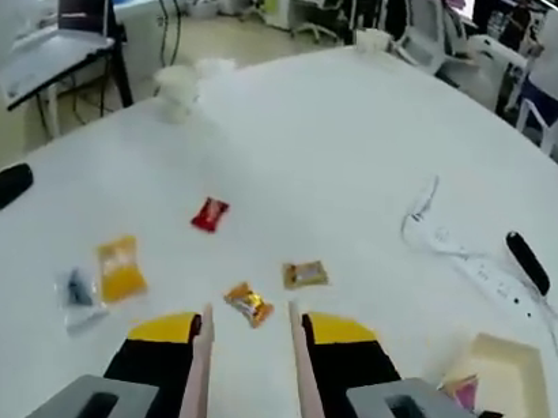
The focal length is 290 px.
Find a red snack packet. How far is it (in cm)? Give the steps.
Location: (207, 221)
Opposite edges: (201, 230), (217, 200)
Span in pixels = √((217 - 201)² + (230 - 200)²) = 34 px
Real span ≈ 4.0 cm
Distance = focal length × real span / span in pixels = 290 × 4.0 / 34 = 34.1 cm
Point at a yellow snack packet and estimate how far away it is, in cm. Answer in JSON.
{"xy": [121, 282], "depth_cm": 25.5}
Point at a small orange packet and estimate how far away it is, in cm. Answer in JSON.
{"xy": [242, 298], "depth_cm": 26.0}
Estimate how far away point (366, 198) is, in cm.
36.6
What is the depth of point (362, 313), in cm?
25.4
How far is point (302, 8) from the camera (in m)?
3.235
